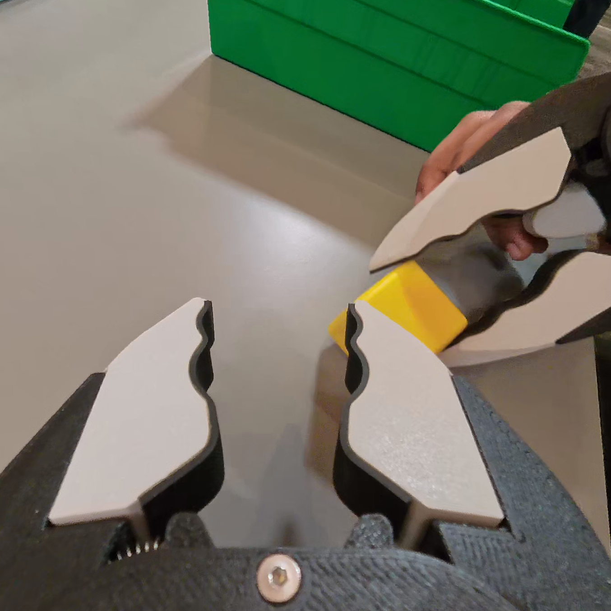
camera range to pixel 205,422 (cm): 8
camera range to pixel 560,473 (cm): 19
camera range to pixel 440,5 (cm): 25
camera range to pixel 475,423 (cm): 8
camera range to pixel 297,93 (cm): 34
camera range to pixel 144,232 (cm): 21
